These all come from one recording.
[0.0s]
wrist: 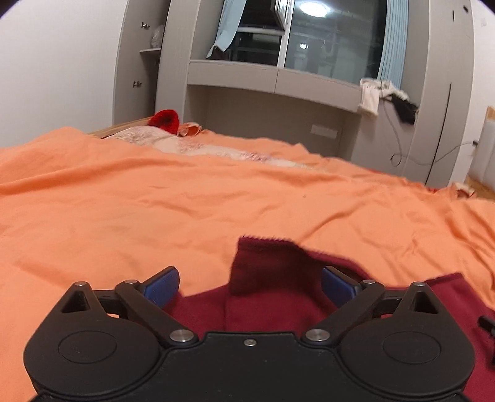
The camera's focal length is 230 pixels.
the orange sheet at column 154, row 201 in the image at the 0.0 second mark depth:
35.2 cm
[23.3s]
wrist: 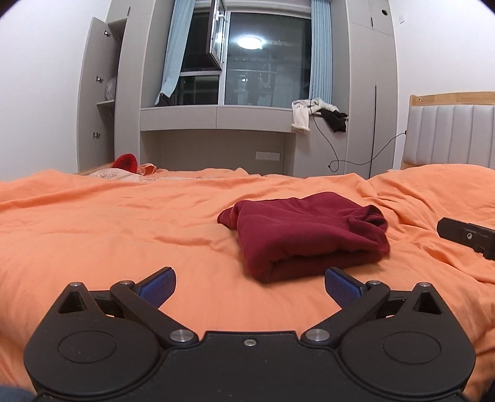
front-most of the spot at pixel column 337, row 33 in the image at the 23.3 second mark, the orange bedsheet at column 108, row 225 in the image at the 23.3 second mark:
The orange bedsheet at column 108, row 225 in the image at the 23.3 second mark
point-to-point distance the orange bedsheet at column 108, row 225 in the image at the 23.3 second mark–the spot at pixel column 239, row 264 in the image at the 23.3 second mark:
24.8 cm
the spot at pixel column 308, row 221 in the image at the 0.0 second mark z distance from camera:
36.7 cm
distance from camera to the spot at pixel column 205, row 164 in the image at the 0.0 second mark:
49.7 cm
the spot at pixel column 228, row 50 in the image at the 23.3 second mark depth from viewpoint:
222.8 cm
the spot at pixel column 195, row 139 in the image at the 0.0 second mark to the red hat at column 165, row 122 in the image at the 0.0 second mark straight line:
20.5 cm
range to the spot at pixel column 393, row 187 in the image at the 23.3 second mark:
67.8 cm
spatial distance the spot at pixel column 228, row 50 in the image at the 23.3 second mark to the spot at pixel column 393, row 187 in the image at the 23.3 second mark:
251.5 cm
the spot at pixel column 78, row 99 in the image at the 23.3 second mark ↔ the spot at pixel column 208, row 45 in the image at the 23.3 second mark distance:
123.3 cm
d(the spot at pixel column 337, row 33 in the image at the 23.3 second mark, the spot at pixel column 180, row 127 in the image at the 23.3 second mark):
189.0 cm
